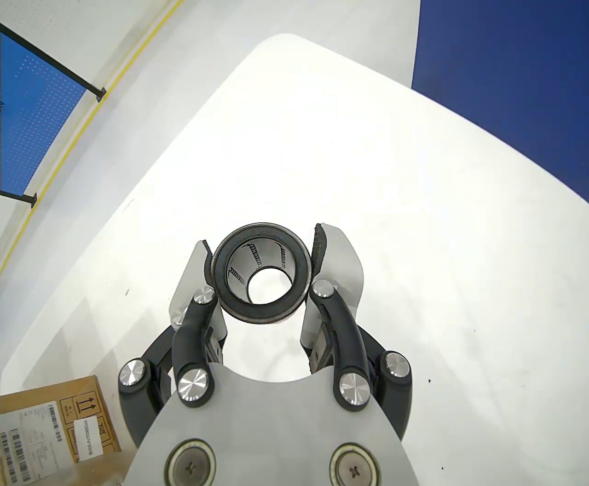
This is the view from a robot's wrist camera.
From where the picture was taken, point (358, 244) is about 212 millimetres away.
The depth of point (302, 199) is 245 millimetres.
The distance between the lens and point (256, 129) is 295 millimetres.
